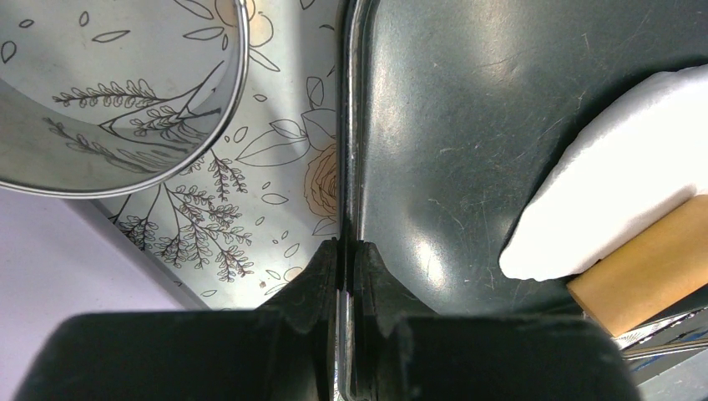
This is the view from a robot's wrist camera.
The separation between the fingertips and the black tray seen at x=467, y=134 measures 6.7 cm.
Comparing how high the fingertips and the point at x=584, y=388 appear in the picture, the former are higher.
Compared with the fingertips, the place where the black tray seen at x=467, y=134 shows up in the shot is higher.
